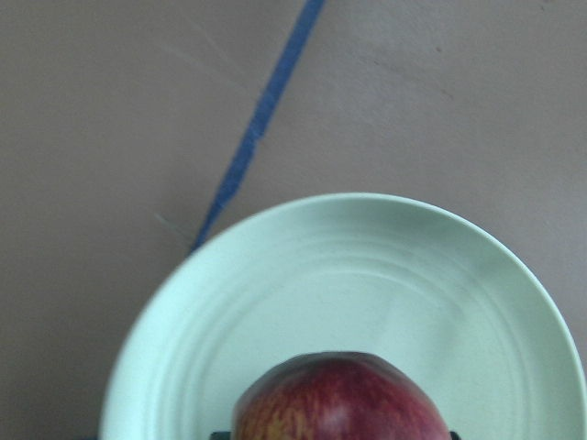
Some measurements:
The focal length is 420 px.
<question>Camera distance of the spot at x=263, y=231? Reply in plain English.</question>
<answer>It's about 20 cm away.</answer>
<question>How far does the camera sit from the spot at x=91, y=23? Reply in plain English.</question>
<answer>The camera is 23 cm from the spot at x=91, y=23.</answer>
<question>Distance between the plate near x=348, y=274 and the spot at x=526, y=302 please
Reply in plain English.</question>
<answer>approx 9 cm</answer>
